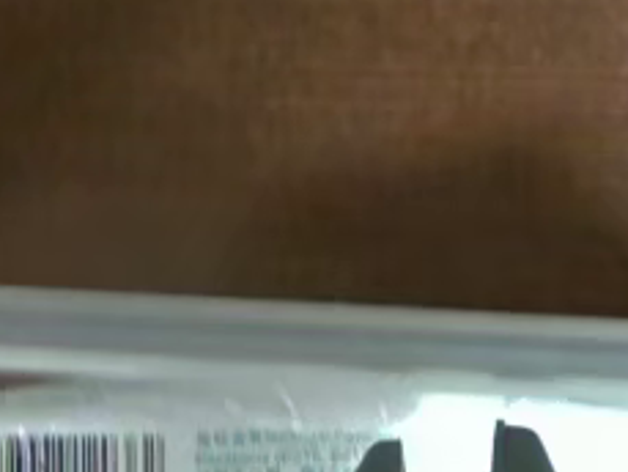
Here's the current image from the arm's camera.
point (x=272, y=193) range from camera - 17.6 centimetres.
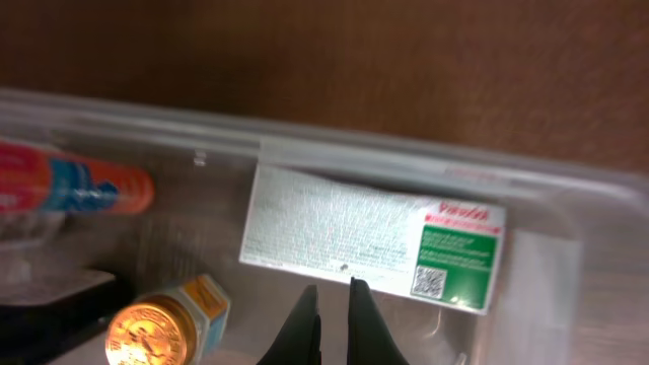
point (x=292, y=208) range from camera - 16.6 centimetres.
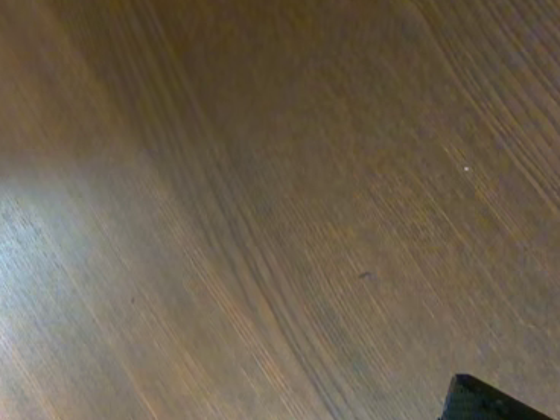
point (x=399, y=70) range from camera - 29.7 centimetres.
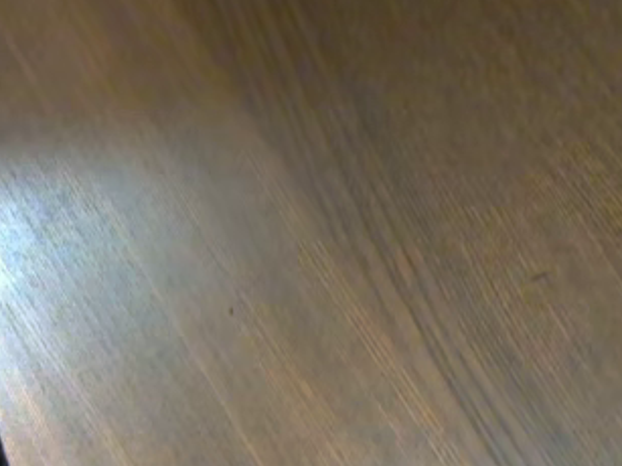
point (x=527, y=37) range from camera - 28.4 centimetres.
